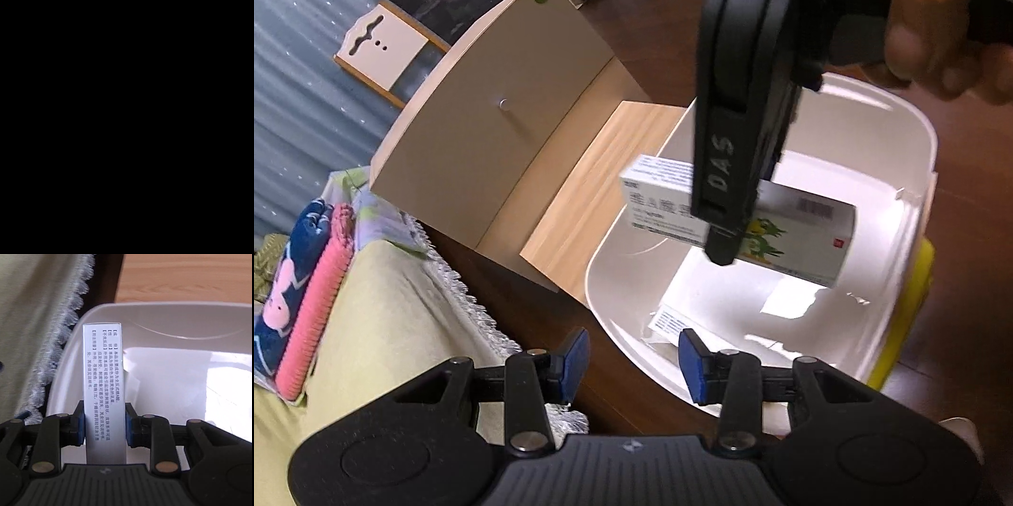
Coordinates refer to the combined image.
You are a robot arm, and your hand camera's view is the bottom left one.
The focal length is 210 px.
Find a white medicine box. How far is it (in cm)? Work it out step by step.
Pixel: (104, 378)
Edge pixels: (83, 394), (124, 393)
Size in pixels = sqrt((124 - 83)^2 + (394 - 393)^2) = 41 px
Physical size ≈ 2.3 cm
Distance from the camera = focal length * physical size / size in pixels = 210 * 2.3 / 41 = 11.8 cm
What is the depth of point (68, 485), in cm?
4.7
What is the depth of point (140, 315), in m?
0.265
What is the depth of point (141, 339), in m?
0.314
